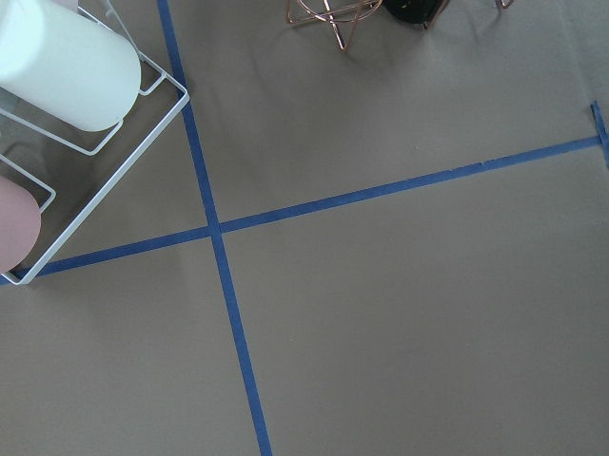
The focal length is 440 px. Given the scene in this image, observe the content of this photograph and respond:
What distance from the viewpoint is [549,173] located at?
1.443ft

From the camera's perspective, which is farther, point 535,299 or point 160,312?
point 535,299

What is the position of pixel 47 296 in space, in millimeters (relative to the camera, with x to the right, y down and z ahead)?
(-228, 59, 391)

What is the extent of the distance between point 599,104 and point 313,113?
29.6 centimetres

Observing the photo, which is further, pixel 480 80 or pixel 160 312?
pixel 480 80

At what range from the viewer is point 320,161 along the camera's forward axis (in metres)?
0.423

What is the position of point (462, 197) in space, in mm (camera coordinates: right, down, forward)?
(154, -33, 431)

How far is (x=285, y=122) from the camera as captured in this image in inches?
16.71

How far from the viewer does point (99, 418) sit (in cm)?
38.5

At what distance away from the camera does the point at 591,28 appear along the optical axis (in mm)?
460

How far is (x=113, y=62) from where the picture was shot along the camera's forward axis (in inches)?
11.83

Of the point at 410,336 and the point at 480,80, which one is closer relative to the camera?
the point at 410,336

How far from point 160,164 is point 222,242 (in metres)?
0.093

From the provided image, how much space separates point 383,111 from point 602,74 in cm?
23.6

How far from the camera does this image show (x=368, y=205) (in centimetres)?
42.3

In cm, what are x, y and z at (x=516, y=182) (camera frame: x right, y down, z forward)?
(20.8, -4.7, 43.6)

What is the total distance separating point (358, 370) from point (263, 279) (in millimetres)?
121

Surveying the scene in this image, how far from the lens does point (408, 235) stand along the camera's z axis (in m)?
0.423

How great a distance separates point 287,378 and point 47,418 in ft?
0.691

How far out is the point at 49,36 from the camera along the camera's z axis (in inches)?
10.37

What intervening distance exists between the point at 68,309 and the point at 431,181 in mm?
354
